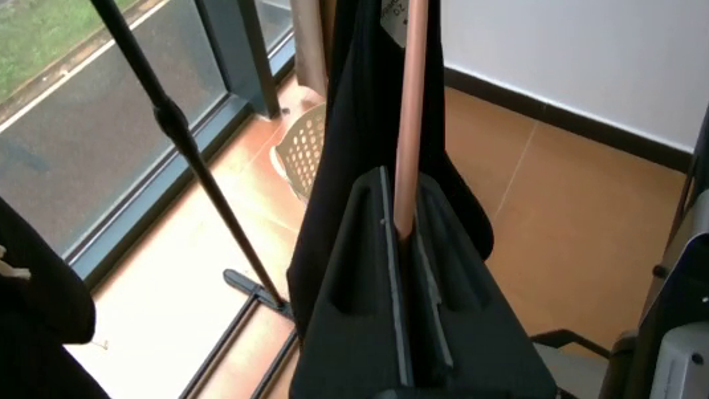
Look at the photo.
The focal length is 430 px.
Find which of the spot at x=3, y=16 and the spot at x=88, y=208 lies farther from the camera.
spot at x=88, y=208
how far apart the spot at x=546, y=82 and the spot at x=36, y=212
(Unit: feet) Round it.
5
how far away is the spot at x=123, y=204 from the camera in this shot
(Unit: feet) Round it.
4
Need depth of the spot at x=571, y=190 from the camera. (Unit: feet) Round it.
5
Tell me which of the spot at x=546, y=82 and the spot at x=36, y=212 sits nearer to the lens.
spot at x=36, y=212
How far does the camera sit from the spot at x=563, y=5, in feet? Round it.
4
